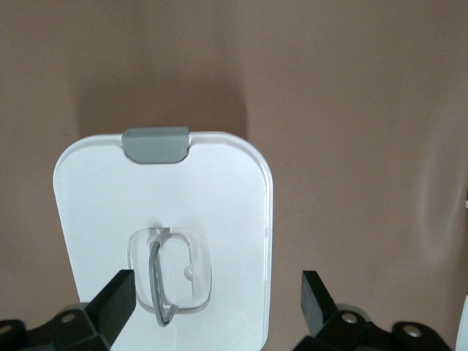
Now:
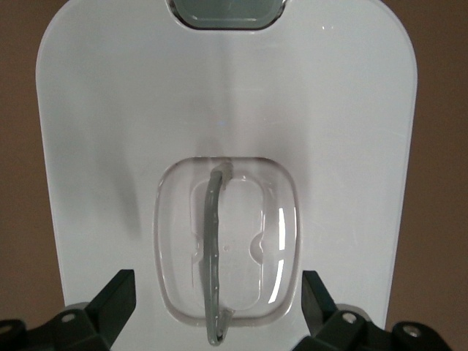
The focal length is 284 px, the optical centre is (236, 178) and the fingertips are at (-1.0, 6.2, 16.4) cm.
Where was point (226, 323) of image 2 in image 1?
[172, 312]
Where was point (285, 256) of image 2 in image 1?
[205, 276]
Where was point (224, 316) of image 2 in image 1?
[172, 308]
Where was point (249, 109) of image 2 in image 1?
[175, 203]
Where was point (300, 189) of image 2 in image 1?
[209, 243]
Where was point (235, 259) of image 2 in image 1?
[176, 279]
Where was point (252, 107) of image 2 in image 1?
[176, 202]
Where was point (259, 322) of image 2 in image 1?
[193, 311]
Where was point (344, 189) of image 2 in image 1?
[234, 242]
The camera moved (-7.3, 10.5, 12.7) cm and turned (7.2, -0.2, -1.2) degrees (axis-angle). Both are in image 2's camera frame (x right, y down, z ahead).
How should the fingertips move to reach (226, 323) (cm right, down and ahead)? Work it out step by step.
In image 1: (172, 312)
Lens distortion: small
Without the rotation = (172, 312) rotated by (-7.2, 0.2, 1.2) degrees = (165, 357)
Shift in x = 165 − 226 = -61 px
Pixels from centre = 165 − 236 = -71 px
Depth = (focal length × move right − pixels from centre × move ahead) ÷ shift = (284 × (-7.3) − (-71) × 12.7) ÷ (-61) = (-2073.2 − (-901.7)) ÷ (-61) = -1171.5 ÷ (-61) = 19.2 cm
Right of the camera = (x − centre x) × depth ÷ focal length = (226 − 236) × 19.2 ÷ 284 = -0.7 cm
Down from the camera = (y − centre y) × depth ÷ focal length = (323 − 178) × 19.2 ÷ 284 = 9.8 cm
From the fingertips = (right, down, depth) − fingertips = (-0.7, 9.8, 19.2) − (-1.0, 6.2, 16.4) = (0.3, 3.6, 2.8) cm
Between the fingers? no
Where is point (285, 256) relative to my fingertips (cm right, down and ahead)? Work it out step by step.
In image 1: (205, 276)
Lens distortion: small
Without the rotation = (205, 276) rotated by (-7.2, 0.2, 1.2) degrees = (202, 317)
Shift in x = 202 − 285 = -83 px
Pixels from centre = 202 − 236 = -34 px
Depth = (focal length × move right − pixels from centre × move ahead) ÷ shift = (284 × (-7.3) − (-34) × 12.7) ÷ (-83) = (-2073.2 − (-431.8)) ÷ (-83) = -1641.4 ÷ (-83) = 19.8 cm
Right of the camera = (x − centre x) × depth ÷ focal length = (285 − 236) × 19.8 ÷ 284 = 3.4 cm
Down from the camera = (y − centre y) × depth ÷ focal length = (256 − 178) × 19.8 ÷ 284 = 5.4 cm
From the fingertips = (right, down, depth) − fingertips = (3.4, 5.4, 19.8) − (-1.0, 6.2, 16.4) = (4.4, -0.8, 3.4) cm
Between the fingers? no
